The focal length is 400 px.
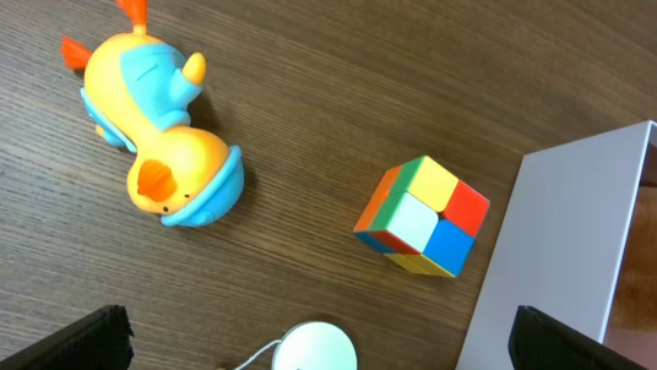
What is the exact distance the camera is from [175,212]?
192 millimetres

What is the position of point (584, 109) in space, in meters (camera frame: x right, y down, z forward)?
(0.214, -0.063, 0.334)

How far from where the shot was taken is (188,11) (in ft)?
0.81

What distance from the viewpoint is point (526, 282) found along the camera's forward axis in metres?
0.24

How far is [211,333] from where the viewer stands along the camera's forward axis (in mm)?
221

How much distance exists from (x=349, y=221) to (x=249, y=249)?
6.6 centimetres

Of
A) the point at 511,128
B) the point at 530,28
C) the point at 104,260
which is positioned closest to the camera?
the point at 104,260

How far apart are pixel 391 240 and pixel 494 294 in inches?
3.72

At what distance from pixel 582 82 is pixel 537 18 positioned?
6.7cm

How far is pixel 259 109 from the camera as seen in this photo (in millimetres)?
250

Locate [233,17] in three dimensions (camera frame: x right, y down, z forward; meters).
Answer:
(-0.061, -0.108, 0.255)

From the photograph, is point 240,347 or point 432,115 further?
point 432,115

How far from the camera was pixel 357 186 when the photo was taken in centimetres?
26.2

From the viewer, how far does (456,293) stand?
271 mm

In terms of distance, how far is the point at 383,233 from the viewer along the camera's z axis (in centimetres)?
21.8

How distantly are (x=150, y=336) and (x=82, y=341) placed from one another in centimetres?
15.3

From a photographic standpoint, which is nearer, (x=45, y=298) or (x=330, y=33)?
(x=45, y=298)

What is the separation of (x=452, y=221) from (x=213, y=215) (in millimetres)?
128

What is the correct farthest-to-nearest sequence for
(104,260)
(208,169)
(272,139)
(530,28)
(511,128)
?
(530,28) > (511,128) > (272,139) > (104,260) > (208,169)

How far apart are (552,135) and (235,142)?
24.8 cm

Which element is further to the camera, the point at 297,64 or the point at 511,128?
the point at 511,128

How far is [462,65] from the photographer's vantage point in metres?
0.30

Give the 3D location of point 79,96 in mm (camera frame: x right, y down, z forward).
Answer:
(-141, -50, 220)
